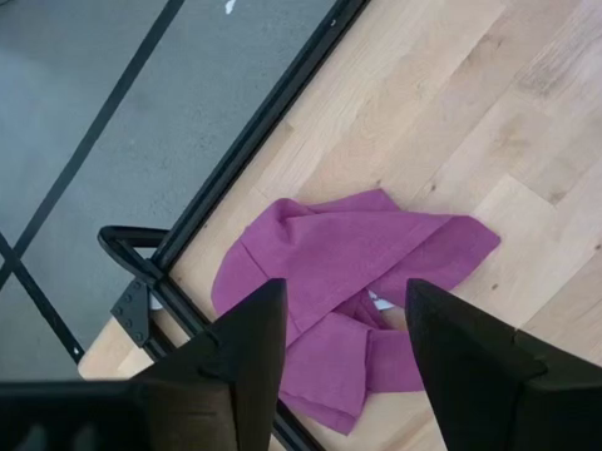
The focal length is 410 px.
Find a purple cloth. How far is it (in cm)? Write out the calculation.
Location: (349, 246)
Opposite edges: (284, 399), (388, 198)
Apparent size = sqrt((388 - 284)**2 + (399 - 198)**2) = 226 px
Physical size ~ 21.8 cm
Depth = focal length * physical size / apparent size = 410 * 21.8 / 226 = 39.5 cm
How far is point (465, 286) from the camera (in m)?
0.359
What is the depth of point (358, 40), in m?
0.401
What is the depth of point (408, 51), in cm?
38.4
